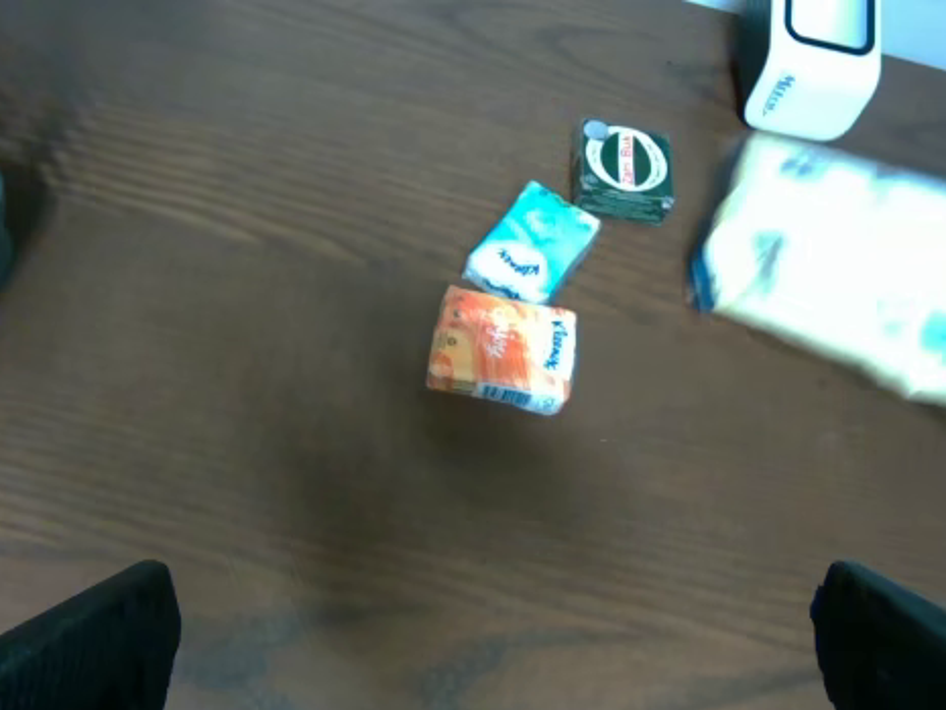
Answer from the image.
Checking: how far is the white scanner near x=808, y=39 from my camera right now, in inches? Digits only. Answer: 18.3
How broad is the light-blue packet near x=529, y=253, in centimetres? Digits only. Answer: 4.9
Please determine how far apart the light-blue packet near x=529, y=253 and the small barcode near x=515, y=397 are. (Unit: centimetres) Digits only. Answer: 8.3
